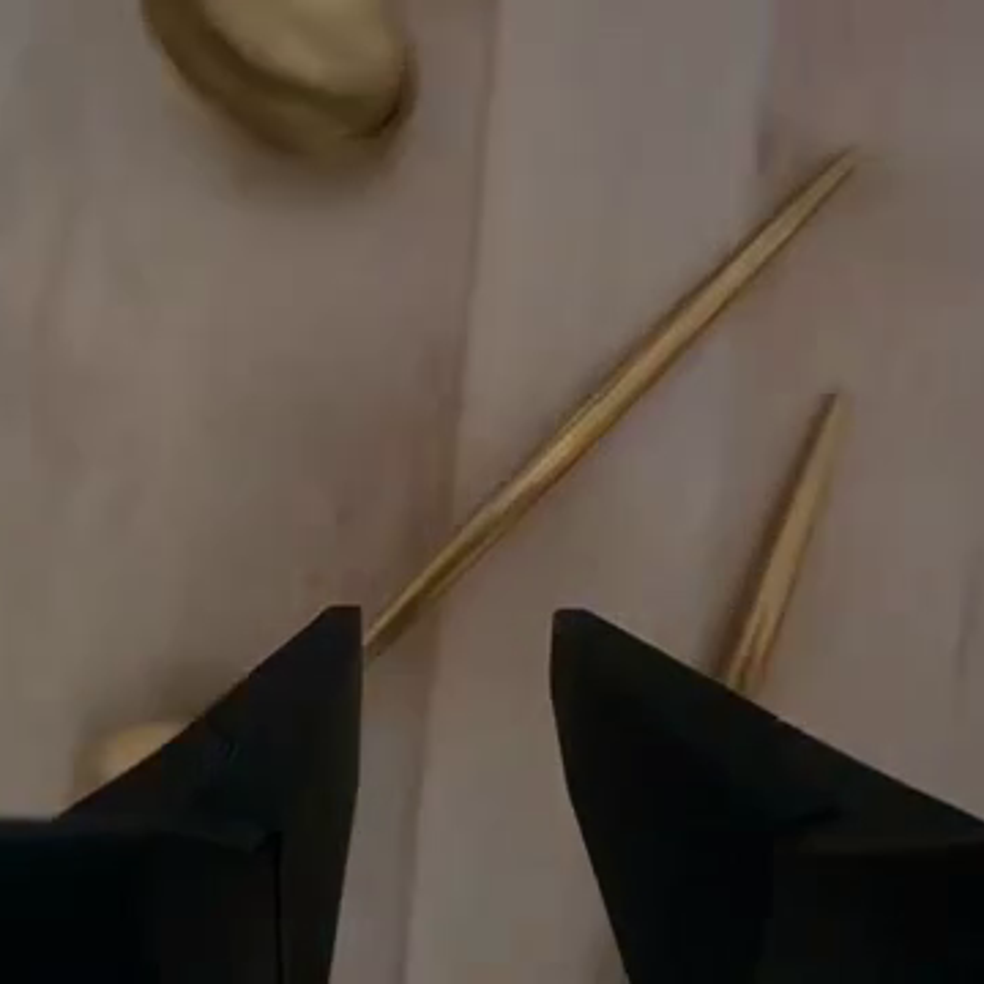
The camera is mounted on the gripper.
Question: distance camera the gold handle at (613, 400)
Report lengths in cm.
Answer: 15

Question: From the wrist camera view, is the gold handle at (613, 400) on the gripper's left side? True or false?
Answer: False

